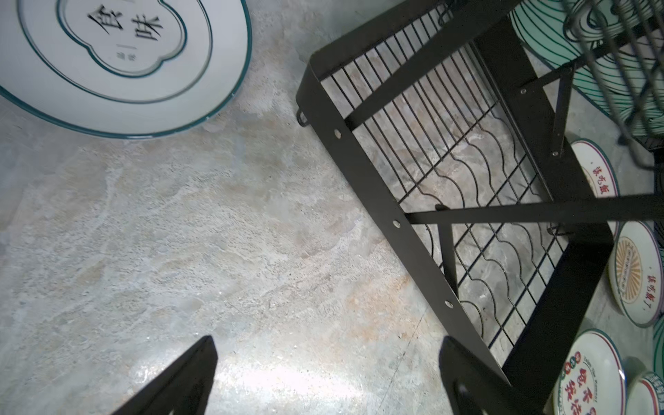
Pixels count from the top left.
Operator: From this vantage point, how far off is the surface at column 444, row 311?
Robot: 24.8 centimeters
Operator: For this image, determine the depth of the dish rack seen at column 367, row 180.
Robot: 21.3 centimeters
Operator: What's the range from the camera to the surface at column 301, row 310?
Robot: 23.9 centimeters
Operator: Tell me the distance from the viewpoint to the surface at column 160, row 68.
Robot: 20.9 centimeters
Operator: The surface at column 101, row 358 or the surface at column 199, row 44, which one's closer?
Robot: the surface at column 101, row 358
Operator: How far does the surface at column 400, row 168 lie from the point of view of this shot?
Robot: 29.3 centimeters
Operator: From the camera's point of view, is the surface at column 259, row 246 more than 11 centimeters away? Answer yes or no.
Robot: yes
